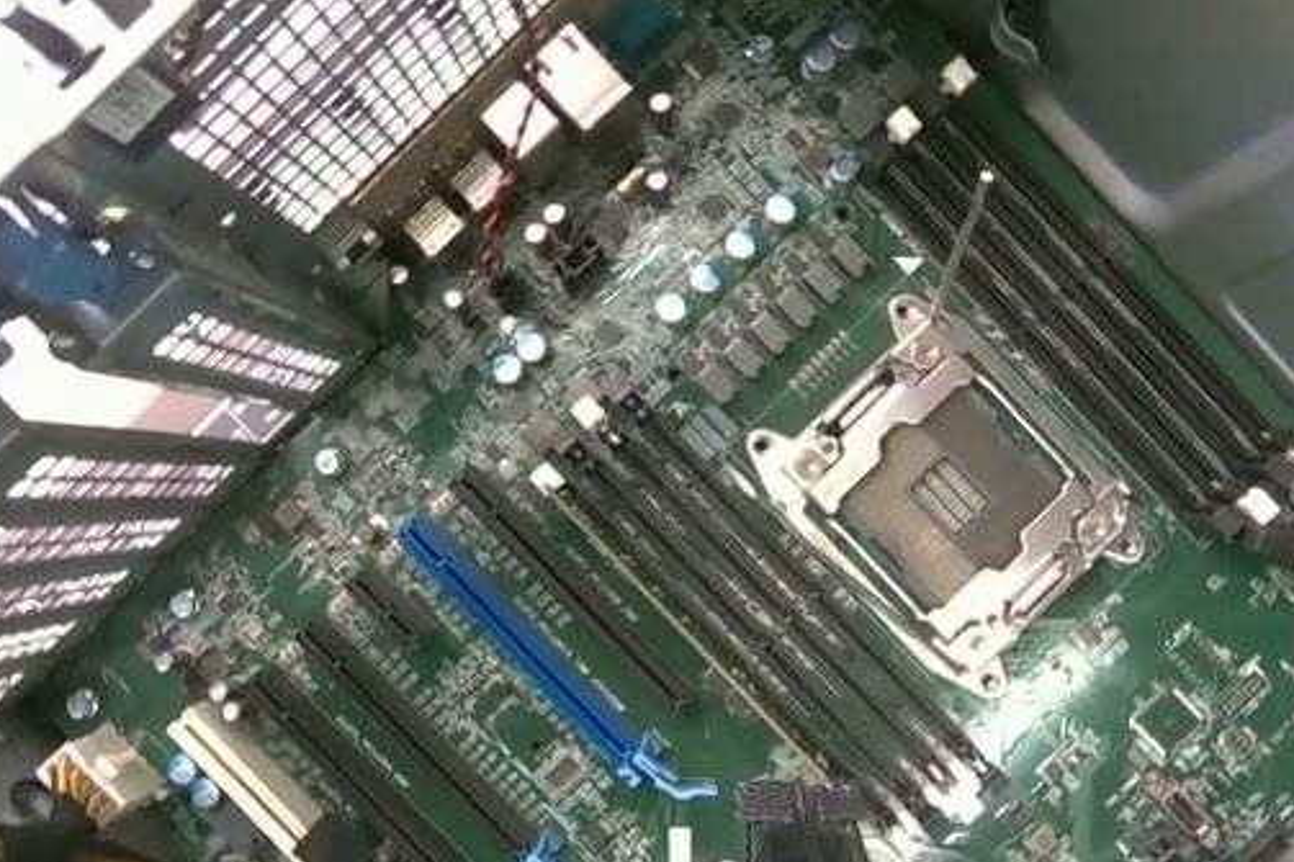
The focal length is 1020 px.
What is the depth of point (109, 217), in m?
0.177
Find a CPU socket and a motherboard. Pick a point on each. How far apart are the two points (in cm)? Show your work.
CPU socket: at (942, 485), depth ≈ 29.0 cm
Motherboard: at (713, 497), depth ≈ 28.5 cm
Difference in the image plane ≈ 6.5 cm
Depth difference = 29.0 - 28.5 = 0.5 cm
Distance = √(difference in the image plane² + depth difference²) = √(6.5² + 0.5²) = 6.5 cm
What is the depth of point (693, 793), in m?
0.276
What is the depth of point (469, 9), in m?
0.226
